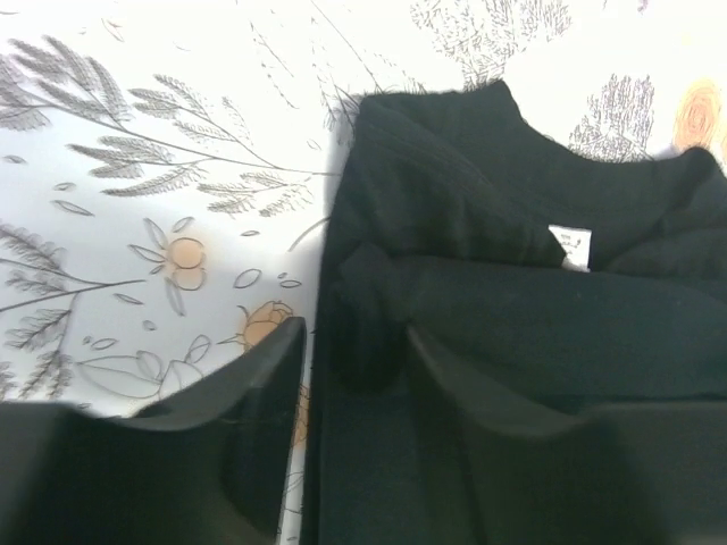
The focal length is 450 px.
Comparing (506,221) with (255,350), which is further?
(506,221)

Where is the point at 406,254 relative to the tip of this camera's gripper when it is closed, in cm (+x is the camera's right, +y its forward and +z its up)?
(2.1, 1.8, 2.6)

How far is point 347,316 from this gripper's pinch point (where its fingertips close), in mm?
8

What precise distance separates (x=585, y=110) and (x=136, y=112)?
0.584ft

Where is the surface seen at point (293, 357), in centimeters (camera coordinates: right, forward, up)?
(-1.7, 12.5, -2.3)

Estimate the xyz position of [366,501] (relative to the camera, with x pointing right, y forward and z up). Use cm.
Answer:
(0.5, 18.5, -9.4)

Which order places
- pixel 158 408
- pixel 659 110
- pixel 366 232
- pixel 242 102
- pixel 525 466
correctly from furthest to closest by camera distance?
1. pixel 659 110
2. pixel 366 232
3. pixel 242 102
4. pixel 158 408
5. pixel 525 466

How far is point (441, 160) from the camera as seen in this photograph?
0.16 meters

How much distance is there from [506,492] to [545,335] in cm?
13.8

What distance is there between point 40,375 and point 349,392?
101mm

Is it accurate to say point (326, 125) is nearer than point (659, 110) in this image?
Yes

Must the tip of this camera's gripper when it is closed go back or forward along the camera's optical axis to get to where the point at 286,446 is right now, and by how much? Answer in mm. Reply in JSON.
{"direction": "back", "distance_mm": 33}

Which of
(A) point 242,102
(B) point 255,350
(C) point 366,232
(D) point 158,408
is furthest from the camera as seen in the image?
(C) point 366,232

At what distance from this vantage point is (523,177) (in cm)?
18.8

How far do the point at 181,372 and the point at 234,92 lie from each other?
0.09 meters

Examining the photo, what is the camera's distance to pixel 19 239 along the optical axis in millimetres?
122

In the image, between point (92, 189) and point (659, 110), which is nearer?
point (92, 189)

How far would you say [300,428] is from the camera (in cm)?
17.6

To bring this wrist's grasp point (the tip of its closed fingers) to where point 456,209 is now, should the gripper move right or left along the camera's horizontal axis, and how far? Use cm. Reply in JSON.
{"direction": "right", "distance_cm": 4.0}

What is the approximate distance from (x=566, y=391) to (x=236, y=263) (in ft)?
0.46

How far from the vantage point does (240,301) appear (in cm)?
15.2

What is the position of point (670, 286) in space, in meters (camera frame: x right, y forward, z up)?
(0.147, 0.205, -0.005)

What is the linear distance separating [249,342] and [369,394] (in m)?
0.05

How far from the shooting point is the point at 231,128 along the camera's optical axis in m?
0.14

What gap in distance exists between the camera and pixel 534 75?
17.7 centimetres

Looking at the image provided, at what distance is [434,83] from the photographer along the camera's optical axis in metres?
0.16

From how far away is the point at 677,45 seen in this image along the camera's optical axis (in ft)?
0.67
